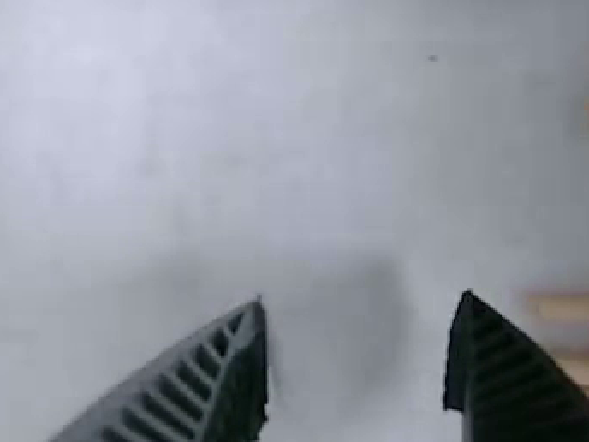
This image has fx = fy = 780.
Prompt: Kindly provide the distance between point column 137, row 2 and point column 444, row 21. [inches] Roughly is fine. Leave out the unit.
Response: 2

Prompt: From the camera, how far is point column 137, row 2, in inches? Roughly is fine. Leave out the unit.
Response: 6

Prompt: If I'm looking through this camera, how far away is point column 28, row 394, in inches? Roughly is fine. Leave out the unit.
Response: 6

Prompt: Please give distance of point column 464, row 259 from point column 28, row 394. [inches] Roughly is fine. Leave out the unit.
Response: 3

